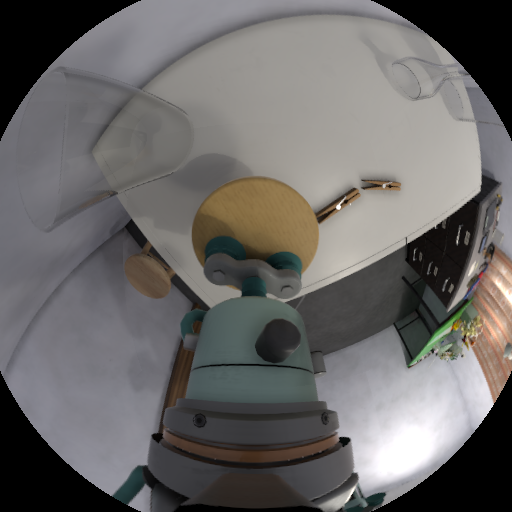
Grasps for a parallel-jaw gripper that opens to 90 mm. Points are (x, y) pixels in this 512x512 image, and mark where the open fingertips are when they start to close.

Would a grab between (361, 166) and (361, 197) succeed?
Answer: No

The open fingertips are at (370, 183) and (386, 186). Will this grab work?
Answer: No

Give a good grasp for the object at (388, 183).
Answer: [[380, 196], [381, 172]]

